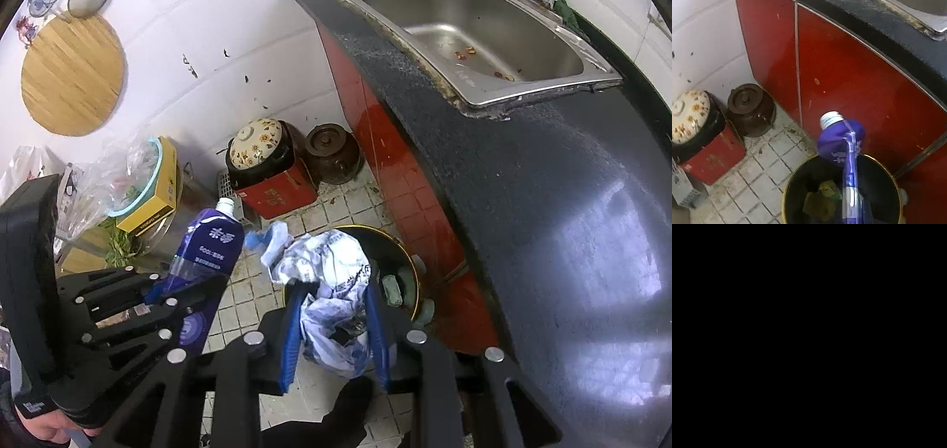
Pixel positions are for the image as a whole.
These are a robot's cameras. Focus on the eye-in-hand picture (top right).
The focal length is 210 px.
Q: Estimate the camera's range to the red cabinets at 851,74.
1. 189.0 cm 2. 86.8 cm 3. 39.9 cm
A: 3. 39.9 cm
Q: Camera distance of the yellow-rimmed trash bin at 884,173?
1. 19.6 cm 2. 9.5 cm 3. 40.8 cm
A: 3. 40.8 cm
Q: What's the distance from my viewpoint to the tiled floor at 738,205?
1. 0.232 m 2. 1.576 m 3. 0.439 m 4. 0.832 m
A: 4. 0.832 m
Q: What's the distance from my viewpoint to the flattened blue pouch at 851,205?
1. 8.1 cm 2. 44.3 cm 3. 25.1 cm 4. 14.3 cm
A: 1. 8.1 cm
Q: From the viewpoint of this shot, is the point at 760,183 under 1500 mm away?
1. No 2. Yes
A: 2. Yes
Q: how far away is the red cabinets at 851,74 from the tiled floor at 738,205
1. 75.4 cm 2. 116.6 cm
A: 1. 75.4 cm
